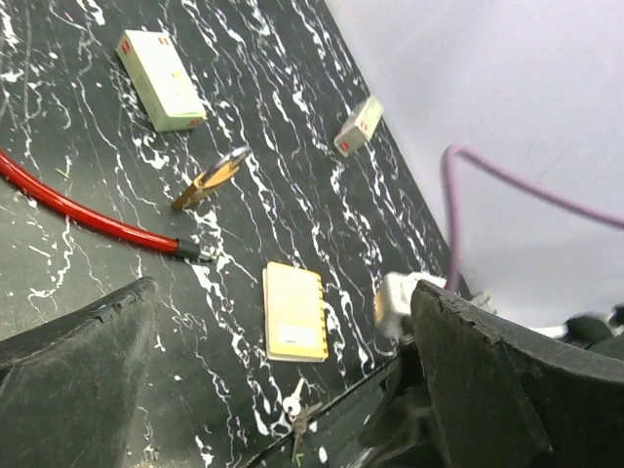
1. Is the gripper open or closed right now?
The gripper is open, with a wide gap between its two dark fingers.
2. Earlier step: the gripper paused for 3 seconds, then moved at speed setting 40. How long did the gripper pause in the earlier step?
It paused for 3 seconds.
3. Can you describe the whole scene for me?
A gripper's two dark fingers reach in over a black surface with white marble-like veins. On it are a yellow notebook, some keys, two small pale boxes, a red tube-like object with a dark end, and a yellowish item with a metal loop. A pale, plain area fills the upper right, with a blurry purple cord and other out-of-focus items on the right side.
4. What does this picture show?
It shows a gripper's view of a black marble-patterned surface with a yellow notebook, keys, small boxes and a red tube-like object on it.
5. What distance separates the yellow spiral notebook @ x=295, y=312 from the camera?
roughly 48.2 centimeters
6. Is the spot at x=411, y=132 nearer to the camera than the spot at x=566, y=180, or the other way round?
the spot at x=566, y=180
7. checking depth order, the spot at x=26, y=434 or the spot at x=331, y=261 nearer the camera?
the spot at x=26, y=434
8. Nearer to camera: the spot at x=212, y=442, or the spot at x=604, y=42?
the spot at x=212, y=442
